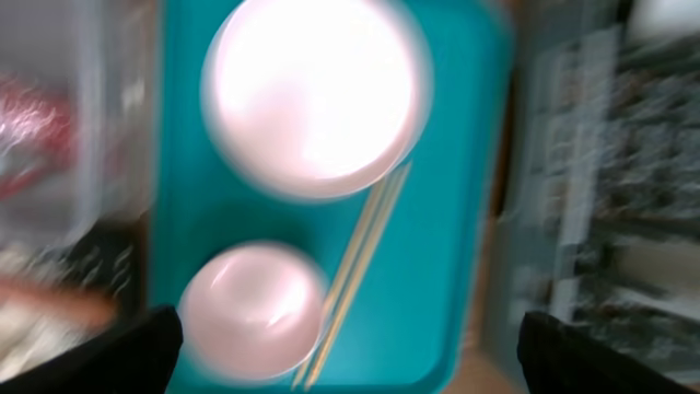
In gripper-forward terms, how far away is the large teal serving tray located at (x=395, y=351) from the tips?
[1] 194mm
[2] 284mm
1
how far do the fingers have to go forward to get to the white bowl located at (x=317, y=78)
[1] 124mm
[2] 563mm
[3] 58mm
[4] 264mm
4
For a straight-on approach to the large teal serving tray, what lateral and vertical repositioning does the gripper need first?
[1] left by 47mm and up by 239mm
[2] left by 47mm and down by 239mm
[3] right by 47mm and up by 239mm
[4] right by 47mm and down by 239mm
4
How far to the side of the end effector does the white bowl located at (x=317, y=78) lie?
[1] right by 30mm
[2] left by 30mm
2
In the gripper frame, how far must I translate up or down so I'm aligned with the white bowl located at (x=317, y=78)?
[1] down by 28mm
[2] up by 28mm
2
